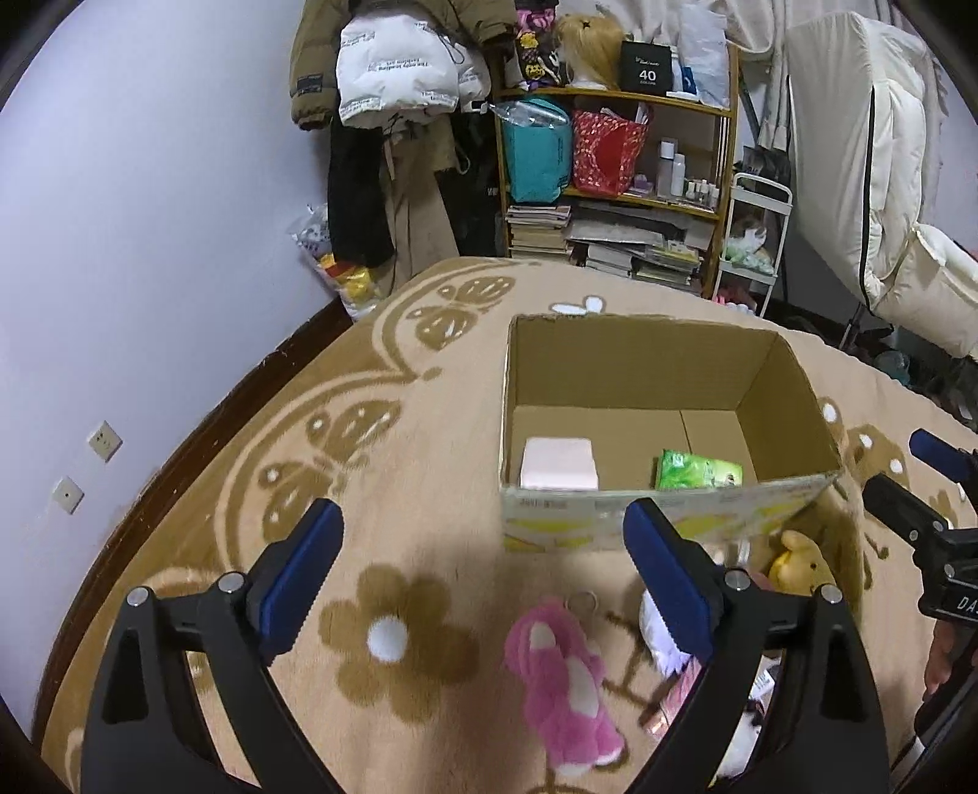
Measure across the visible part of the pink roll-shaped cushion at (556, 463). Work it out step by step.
True size ≈ 4.9 cm
Endpoints: (522, 463), (595, 464)
Size in the image = √((595 − 522)² + (464 − 463)²) = 73 px
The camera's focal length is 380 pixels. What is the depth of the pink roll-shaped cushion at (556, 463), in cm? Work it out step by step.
Distance from the camera = focal length × true size / size in the image = 380 × 4.9 / 73 = 25.5 cm
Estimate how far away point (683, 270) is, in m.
1.023
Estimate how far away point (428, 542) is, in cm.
28.0
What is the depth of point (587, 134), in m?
0.838
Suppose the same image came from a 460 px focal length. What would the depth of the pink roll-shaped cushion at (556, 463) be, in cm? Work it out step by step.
Distance from the camera = focal length × true size / size in the image = 460 × 4.9 / 73 = 30.9 cm
